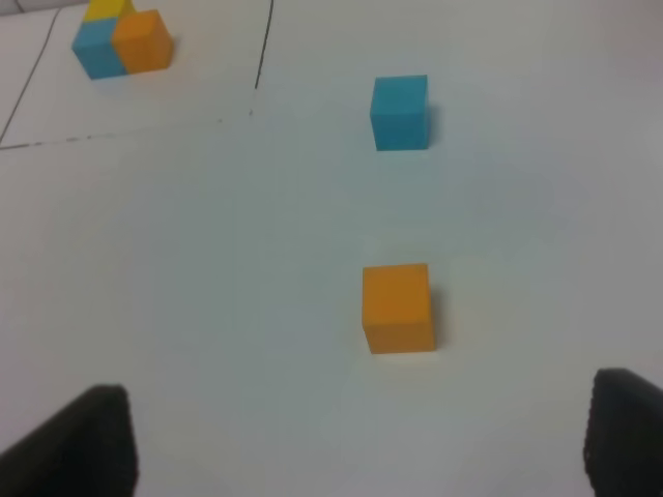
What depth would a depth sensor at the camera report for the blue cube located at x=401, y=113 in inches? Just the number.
17.9

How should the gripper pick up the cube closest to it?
Center the jaws over the cube, close them gently on two opposite sides, and lift straight up.

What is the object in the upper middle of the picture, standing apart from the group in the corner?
It is a blue cube.

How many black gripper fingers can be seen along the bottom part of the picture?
There are two, one on each side.

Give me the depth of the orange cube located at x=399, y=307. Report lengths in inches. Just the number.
14.2

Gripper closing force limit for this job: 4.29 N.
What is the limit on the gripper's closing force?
The closing force limit is 4.29 N.

